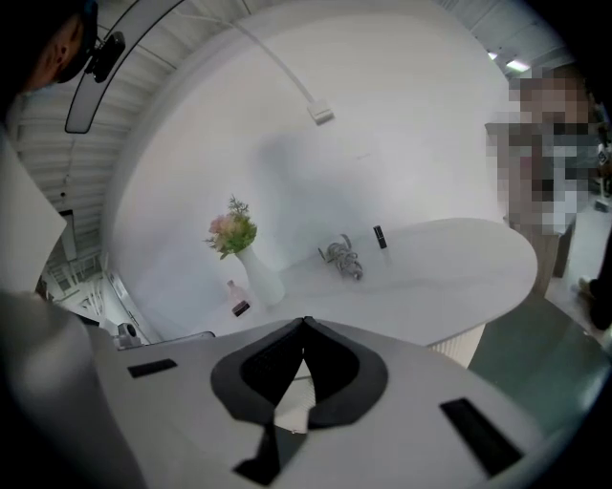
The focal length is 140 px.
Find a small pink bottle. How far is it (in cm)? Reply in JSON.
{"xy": [239, 296], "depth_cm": 58.2}
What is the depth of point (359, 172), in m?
0.555
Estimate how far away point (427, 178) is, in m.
0.506
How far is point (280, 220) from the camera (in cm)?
66.2
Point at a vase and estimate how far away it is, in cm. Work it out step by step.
Location: (266, 286)
Edge pixels: (247, 248), (275, 303)
Apparent size = sqrt((275 - 247)^2 + (303 - 248)^2) = 62 px
Physical size: about 18.8 cm
Depth = focal length * physical size / apparent size = 140 * 18.8 / 62 = 42.5 cm
